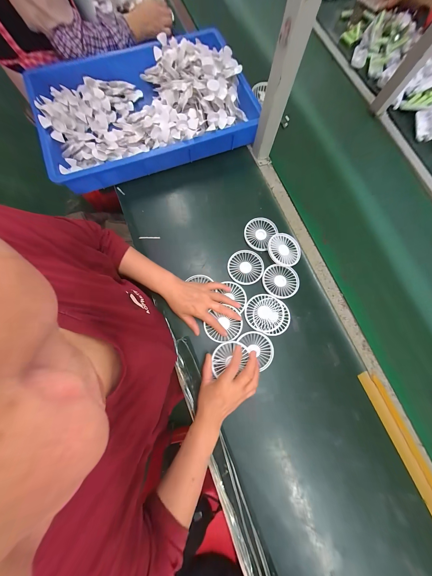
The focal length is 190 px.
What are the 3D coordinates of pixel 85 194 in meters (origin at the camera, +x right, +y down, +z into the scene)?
(-0.754, -0.537, 1.068)

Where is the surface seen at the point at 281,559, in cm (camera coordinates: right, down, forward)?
(12.3, 51.2, 34.9)

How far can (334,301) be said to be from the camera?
46.0cm

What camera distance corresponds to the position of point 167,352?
363 mm

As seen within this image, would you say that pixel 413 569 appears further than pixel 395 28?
No

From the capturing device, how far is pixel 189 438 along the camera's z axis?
0.339 m

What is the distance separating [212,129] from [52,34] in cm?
55.7

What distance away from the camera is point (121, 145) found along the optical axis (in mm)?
488

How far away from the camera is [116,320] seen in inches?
10.12

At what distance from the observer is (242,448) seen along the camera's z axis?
0.394 m

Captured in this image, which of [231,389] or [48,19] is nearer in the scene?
[231,389]

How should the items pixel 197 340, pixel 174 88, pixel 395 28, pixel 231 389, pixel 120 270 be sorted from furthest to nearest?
pixel 395 28
pixel 174 88
pixel 197 340
pixel 120 270
pixel 231 389

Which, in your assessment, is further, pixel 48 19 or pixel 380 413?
pixel 48 19

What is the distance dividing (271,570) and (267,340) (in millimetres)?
418

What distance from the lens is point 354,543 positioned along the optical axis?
1.192ft

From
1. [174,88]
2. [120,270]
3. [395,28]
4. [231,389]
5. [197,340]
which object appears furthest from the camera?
[395,28]

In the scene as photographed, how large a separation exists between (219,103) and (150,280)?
494 millimetres

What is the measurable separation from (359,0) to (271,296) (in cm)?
116.2

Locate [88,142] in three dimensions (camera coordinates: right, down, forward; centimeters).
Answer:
(-33.9, -38.7, 49.2)

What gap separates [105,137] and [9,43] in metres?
0.478

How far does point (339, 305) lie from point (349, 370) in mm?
148

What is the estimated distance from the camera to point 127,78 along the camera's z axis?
0.575 metres

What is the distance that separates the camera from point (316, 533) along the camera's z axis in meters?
0.360
